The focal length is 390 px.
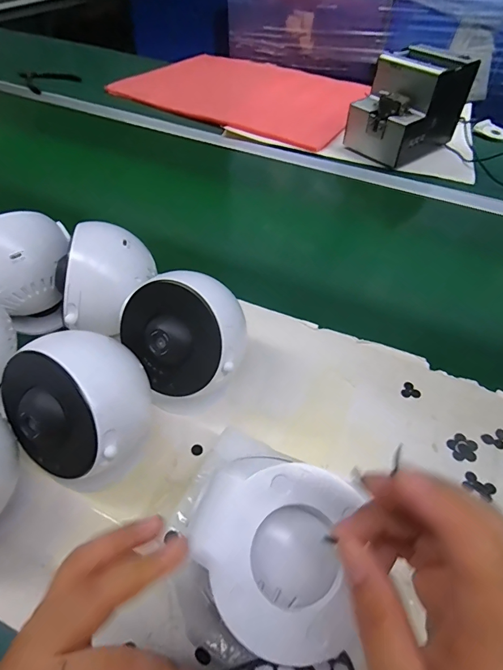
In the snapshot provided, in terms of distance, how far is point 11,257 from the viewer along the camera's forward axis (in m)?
0.358

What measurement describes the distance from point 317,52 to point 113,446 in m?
1.118

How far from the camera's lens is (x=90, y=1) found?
1.985 metres

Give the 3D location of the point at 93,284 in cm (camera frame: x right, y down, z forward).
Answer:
(-13.9, -4.4, 34.6)

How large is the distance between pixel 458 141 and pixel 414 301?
53.6cm

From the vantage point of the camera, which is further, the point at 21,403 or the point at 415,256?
the point at 415,256

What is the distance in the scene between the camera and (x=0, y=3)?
154.2 cm

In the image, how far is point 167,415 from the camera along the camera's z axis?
37.0cm

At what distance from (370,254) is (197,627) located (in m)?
1.132

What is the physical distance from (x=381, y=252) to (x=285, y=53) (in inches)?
23.38

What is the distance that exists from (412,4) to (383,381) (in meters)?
0.945

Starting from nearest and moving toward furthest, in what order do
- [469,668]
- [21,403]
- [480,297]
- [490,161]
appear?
[469,668], [21,403], [490,161], [480,297]

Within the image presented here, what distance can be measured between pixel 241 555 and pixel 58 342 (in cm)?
18.8

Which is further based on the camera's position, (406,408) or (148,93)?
(148,93)

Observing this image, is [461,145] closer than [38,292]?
No

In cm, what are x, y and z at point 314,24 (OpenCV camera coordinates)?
(15.2, -75.7, 96.0)

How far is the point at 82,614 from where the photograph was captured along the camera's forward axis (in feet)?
0.561

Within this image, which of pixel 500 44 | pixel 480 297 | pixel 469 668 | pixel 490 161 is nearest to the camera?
pixel 469 668

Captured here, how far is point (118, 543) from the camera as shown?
185mm

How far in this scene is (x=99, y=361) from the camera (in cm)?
28.3

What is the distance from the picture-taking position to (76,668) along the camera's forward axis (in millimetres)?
161

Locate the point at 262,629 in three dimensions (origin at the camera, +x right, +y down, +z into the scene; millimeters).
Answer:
(5, 136, 182)

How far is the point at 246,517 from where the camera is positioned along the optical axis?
194mm
